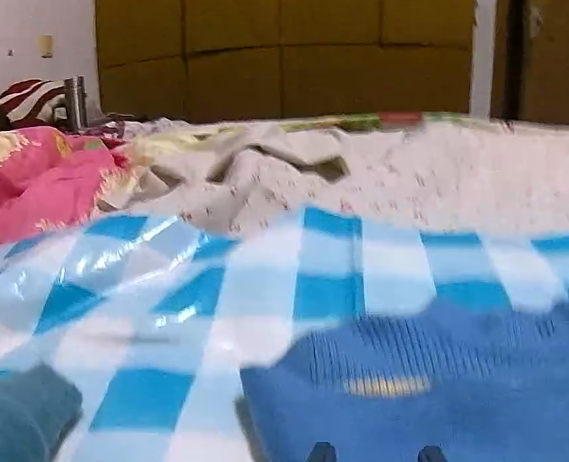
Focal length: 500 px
Please tell me the depth of the blue-and-white checked plastic sheet @ [139, 305] as seen from the camera. (Unit: cm)
36.8 cm

Need to know how much deeper the pink blanket @ [19, 191] is than the blue knit sweater @ [507, 405]. (Unit: cm)
46.3 cm

Check the photo: how much farther is point [170, 11] than point [24, 70], in cm?
47.9 cm

Which of point [298, 84] and point [283, 416] is at the greater distance from the camera?
point [298, 84]

is point [527, 34] more distant from the lens than point [110, 261]
yes

How far off is point [415, 54] from whoever took this picture, in cm?
206.4 cm

I need the actual distance from the blue knit sweater @ [507, 405] to point [170, 11], not the on-screen one. (Unit: cm)
223.9 cm

Estimate the distance that separates point [415, 54] and the pink blanket @ [19, 191]. (Unit: cm)
182.3 cm

